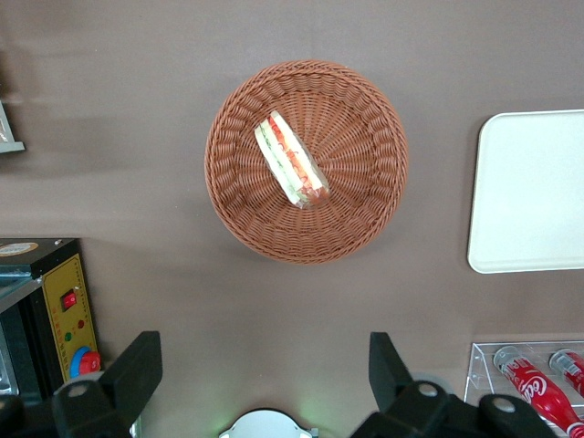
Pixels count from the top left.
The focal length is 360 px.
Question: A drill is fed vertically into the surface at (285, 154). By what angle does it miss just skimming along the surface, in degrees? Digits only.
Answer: 45

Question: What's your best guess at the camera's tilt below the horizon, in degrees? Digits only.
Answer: 74

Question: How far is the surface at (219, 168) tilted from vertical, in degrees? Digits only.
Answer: 29

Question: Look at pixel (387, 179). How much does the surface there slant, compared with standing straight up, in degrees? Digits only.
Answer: 28

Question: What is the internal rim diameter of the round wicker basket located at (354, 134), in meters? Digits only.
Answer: 0.274

